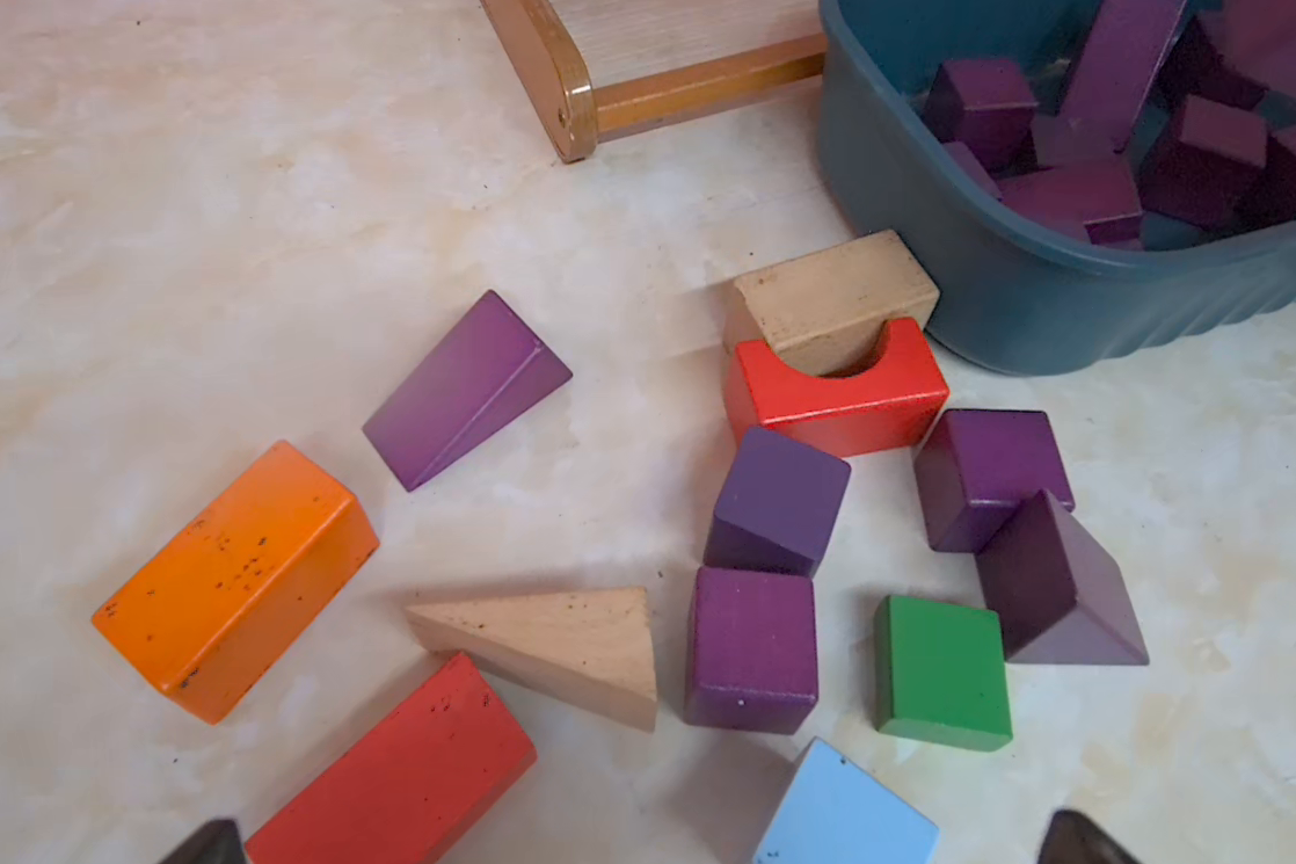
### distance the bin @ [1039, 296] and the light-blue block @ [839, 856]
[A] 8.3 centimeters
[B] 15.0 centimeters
B

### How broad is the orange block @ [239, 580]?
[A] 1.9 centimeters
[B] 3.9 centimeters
B

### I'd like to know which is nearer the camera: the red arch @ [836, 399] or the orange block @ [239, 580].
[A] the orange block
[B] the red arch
A

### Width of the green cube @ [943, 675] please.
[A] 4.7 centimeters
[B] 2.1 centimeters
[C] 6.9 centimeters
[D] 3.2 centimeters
D

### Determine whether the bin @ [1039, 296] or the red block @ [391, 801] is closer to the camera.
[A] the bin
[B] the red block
B

